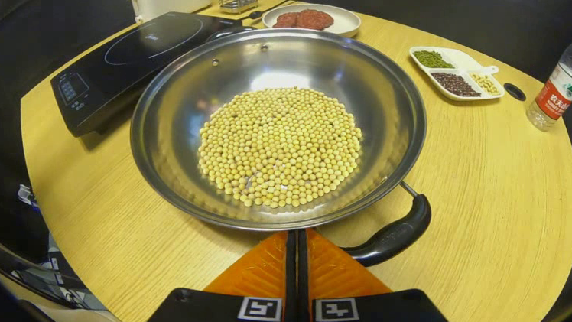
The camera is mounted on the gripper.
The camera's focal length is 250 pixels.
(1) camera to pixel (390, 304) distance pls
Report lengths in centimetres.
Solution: around 6.8 cm
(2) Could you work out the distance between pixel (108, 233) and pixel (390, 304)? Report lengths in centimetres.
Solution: around 25.5 cm
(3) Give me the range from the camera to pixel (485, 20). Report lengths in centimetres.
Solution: around 35.1 cm
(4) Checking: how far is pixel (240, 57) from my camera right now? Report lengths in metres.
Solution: around 0.273 m
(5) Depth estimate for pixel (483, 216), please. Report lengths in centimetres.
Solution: around 19.6 cm
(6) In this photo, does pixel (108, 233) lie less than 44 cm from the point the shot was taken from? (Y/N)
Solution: Y
